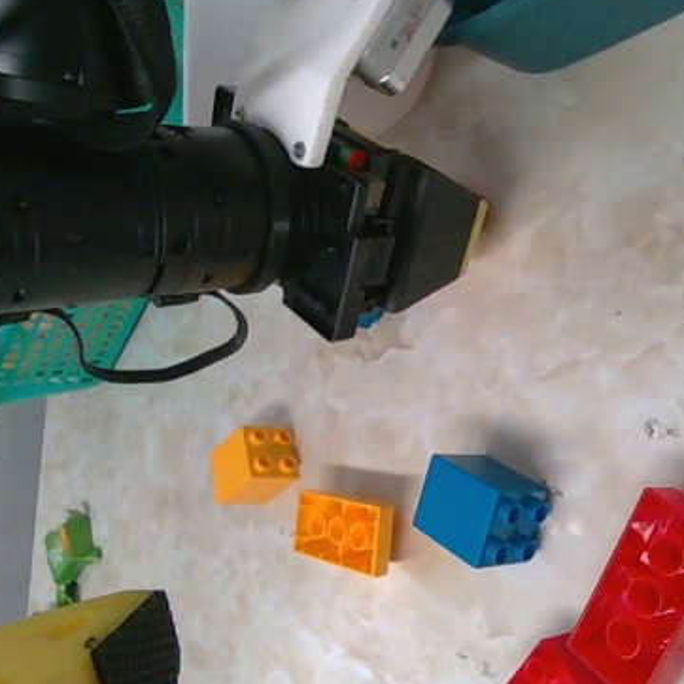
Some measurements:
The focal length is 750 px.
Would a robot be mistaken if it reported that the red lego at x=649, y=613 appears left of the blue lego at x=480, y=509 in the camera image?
Yes.
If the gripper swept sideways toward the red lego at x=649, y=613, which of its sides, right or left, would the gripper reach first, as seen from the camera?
Left.
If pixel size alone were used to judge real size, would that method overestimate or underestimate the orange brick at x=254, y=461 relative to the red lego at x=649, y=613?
Underestimate.
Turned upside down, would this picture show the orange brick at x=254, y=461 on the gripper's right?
Yes.
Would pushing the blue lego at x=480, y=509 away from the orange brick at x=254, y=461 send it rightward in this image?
Yes.
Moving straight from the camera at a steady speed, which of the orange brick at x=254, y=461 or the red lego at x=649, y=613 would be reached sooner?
The red lego.
